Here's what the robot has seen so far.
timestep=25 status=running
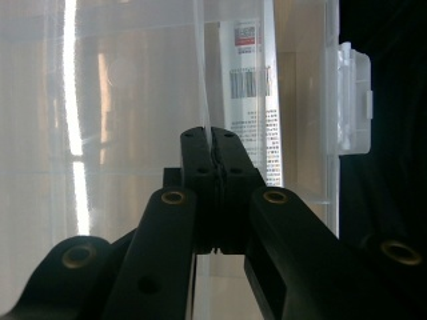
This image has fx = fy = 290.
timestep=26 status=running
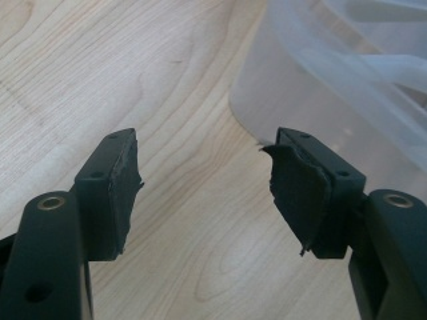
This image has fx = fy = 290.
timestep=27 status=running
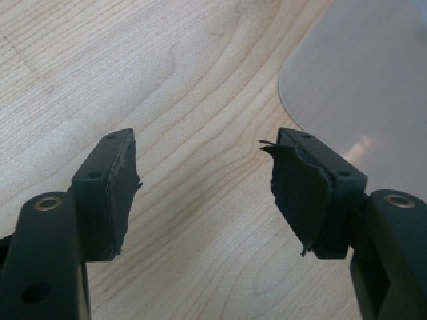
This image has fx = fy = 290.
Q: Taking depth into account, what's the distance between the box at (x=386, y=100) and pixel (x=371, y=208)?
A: ~13.7 cm
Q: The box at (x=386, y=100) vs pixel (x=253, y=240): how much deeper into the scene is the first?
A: ~3.3 cm
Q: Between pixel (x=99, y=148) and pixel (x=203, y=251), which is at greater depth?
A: pixel (x=203, y=251)
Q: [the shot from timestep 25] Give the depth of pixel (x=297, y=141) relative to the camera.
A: ~27.4 cm
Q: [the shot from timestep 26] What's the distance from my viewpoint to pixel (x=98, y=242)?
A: ~7.9 cm
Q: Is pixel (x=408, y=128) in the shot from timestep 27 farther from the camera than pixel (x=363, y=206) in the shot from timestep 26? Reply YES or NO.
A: YES
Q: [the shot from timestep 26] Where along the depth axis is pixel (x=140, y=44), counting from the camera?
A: ~20.3 cm
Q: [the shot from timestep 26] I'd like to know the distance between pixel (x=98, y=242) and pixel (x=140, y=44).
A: ~16.4 cm
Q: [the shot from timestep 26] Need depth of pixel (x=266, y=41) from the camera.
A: ~22.2 cm
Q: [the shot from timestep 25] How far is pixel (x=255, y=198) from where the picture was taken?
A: ~7.7 cm
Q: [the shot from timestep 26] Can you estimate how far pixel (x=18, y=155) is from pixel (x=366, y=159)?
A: ~23.5 cm
